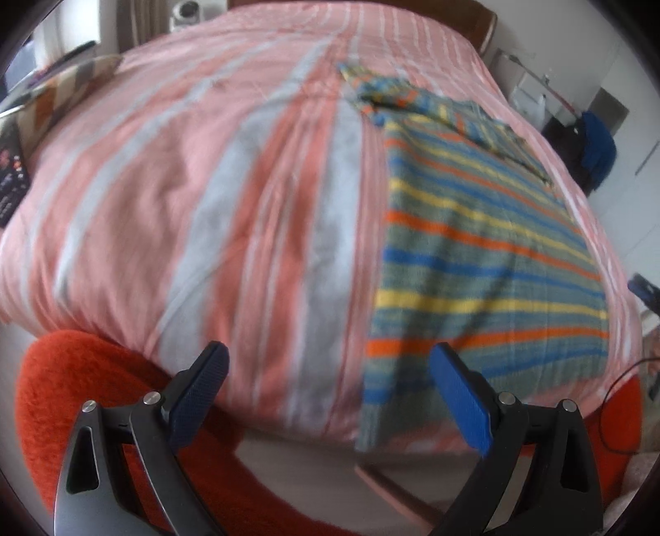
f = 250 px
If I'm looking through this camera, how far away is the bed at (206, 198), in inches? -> 5.5 in
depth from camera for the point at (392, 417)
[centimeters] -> 12.2 cm
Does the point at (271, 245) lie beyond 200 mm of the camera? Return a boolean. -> false
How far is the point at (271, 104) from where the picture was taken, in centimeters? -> 20.7 cm
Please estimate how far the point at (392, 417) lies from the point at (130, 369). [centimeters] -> 14.7 cm
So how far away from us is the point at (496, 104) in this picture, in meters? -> 0.518 m
